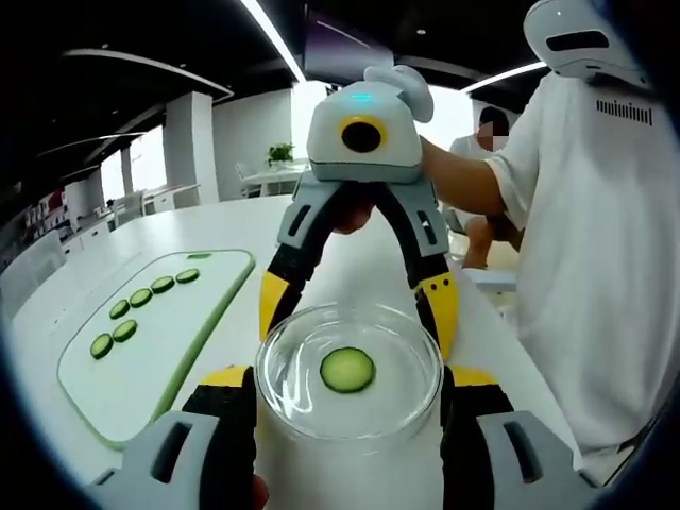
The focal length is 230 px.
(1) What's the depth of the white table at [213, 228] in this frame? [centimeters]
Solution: Roughly 41.2 centimeters.
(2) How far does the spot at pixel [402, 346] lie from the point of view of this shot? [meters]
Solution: It's about 0.143 meters away.
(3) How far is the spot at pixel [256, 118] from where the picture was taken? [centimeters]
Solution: Roughly 385.7 centimeters.
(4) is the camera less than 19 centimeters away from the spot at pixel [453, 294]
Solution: yep
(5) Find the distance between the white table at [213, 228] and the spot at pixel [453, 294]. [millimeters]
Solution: Around 459 millimeters, point to point.
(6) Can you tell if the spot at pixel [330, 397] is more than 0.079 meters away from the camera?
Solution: yep
